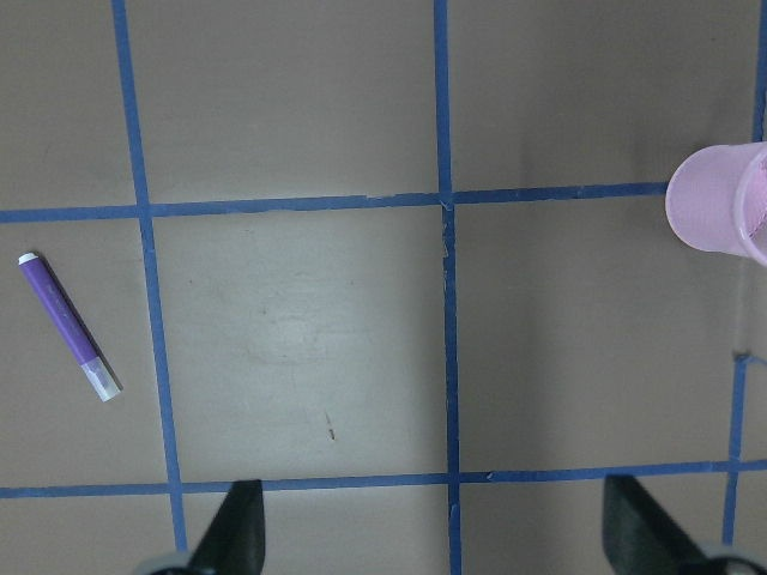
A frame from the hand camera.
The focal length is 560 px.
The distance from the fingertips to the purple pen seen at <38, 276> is 40.9 cm.
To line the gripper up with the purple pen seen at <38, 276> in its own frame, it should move 29.1 cm left and 3.6 cm up.
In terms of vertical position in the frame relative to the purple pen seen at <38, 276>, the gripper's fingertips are further down.
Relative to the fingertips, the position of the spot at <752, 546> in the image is lower.
